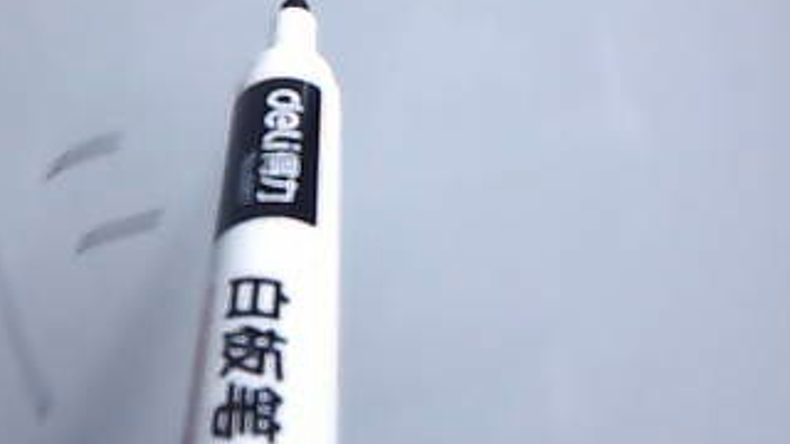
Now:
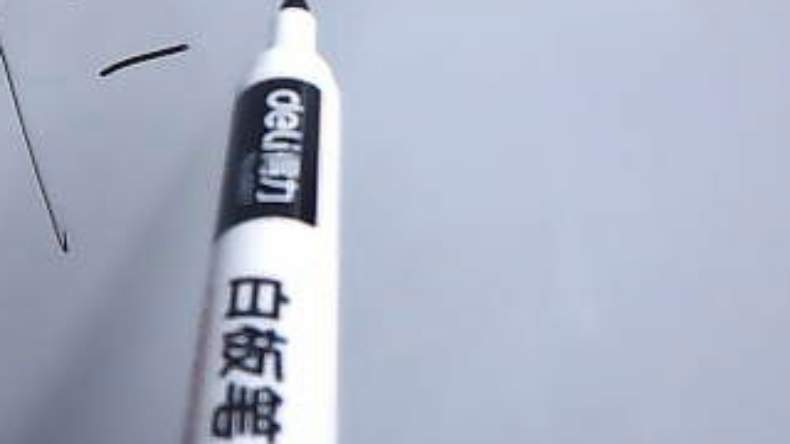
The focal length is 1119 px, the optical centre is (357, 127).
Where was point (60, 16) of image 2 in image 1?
[38, 197]
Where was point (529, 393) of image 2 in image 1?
out of view
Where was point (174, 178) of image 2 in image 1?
[147, 345]
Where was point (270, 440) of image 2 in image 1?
on the gripper
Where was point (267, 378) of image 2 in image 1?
on the gripper
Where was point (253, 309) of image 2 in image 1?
on the gripper
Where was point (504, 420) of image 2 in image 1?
out of view
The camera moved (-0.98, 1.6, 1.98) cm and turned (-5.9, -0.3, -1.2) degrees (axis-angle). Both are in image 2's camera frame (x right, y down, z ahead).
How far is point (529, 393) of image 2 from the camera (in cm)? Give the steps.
In image 1: out of view, so can't triangulate
Depth by eye ≈ 38.8 cm
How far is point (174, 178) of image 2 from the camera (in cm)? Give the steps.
In image 1: (147, 345)
Lens distortion: small
With the camera's turn undone = (147, 345) rotated by (5.9, 0.3, 1.2) degrees = (153, 223)
Disparity in y = 223 - 178 = 45 px
Pixels from centre = 223 - 127 = 96 px
Depth = (focal length * move down - pixels from centre * move ahead) / disparity = (1119 * 1.6 - 96 * 1.98) / 45 = (1790.4 - 190.08) / 45 = 1600.32 / 45 = 35.6 cm
